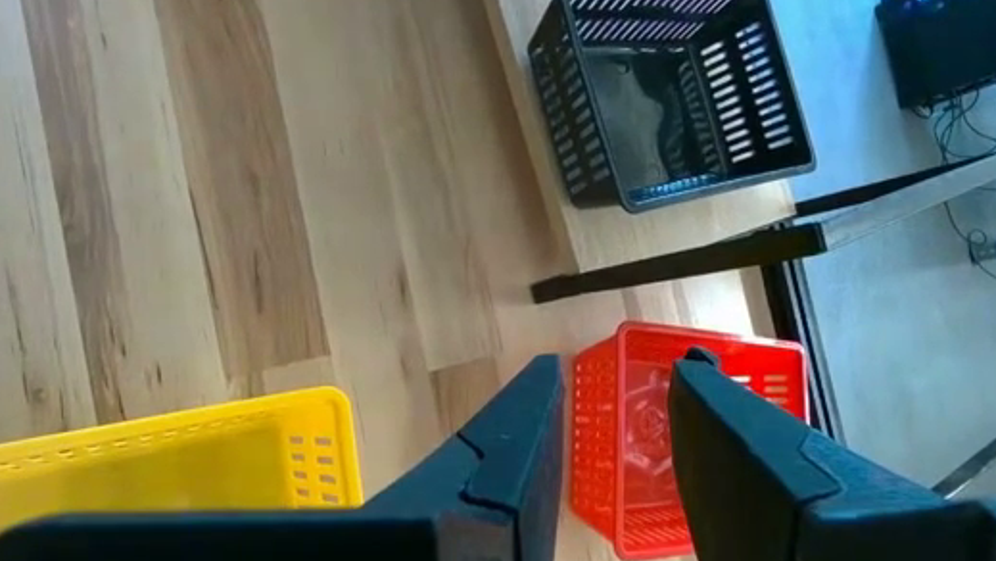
the black basket near (674, 89) depth - 39.4 cm
the black basket near (674, 89) L-R distance from jaws - right by 6.1 cm
